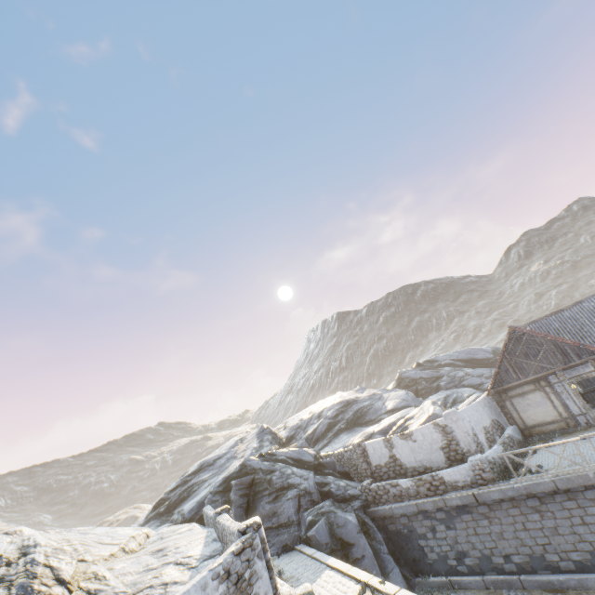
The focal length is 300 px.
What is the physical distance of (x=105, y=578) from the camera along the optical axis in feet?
35.9

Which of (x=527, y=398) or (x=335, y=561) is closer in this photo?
(x=335, y=561)

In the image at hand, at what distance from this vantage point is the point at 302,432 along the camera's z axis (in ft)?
95.5

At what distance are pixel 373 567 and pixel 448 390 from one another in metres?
20.9

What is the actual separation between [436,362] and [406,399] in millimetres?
11484

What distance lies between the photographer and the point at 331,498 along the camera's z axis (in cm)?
1691

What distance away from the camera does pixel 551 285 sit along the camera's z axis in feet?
259

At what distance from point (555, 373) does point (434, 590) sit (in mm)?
12458

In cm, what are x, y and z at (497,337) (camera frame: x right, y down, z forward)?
(4672, 921, 6938)

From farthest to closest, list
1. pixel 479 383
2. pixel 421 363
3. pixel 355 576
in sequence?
pixel 421 363, pixel 479 383, pixel 355 576

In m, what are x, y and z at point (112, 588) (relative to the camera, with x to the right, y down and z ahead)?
(-6.41, 10.12, 10.33)

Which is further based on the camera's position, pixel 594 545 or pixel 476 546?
pixel 476 546

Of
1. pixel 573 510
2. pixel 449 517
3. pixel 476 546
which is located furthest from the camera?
pixel 449 517

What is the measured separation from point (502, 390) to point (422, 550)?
976cm

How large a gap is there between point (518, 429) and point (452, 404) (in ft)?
35.3

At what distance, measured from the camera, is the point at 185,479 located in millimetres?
25125

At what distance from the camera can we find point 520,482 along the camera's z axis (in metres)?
12.4

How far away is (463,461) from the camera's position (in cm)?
1473

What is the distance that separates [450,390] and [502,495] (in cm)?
1934

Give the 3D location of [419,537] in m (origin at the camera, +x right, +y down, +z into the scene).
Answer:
(5.97, 11.74, 14.54)

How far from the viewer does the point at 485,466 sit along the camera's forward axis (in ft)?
43.7

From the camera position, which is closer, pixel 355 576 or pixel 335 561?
pixel 355 576

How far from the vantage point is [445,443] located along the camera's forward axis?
50.2 ft
